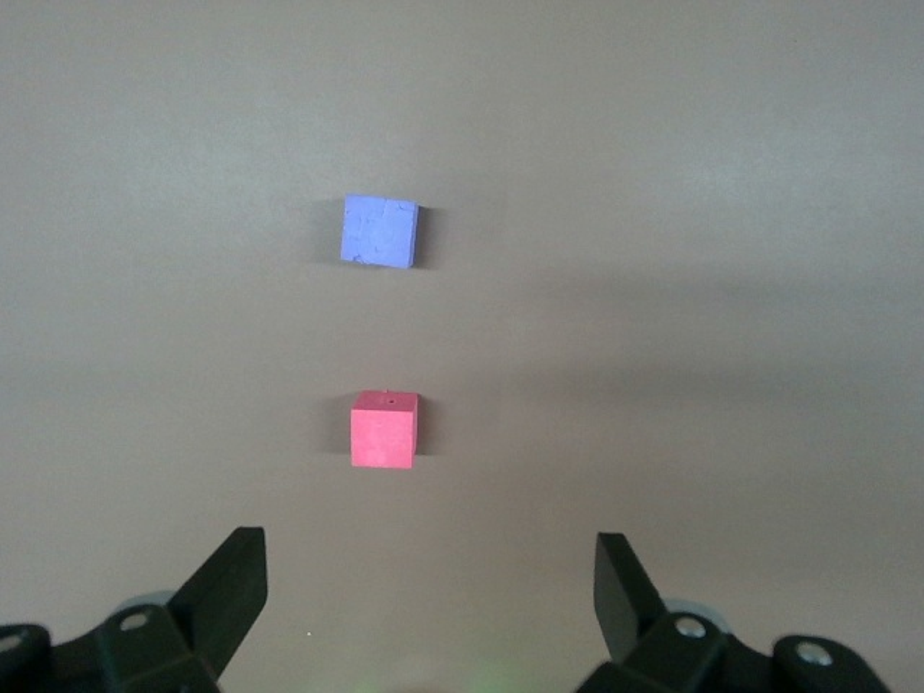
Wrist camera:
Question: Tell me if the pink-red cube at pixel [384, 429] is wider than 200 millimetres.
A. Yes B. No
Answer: B

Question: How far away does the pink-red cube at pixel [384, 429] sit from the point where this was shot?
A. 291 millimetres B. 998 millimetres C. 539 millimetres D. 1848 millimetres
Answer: C

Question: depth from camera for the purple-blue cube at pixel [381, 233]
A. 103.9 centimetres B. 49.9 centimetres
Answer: B

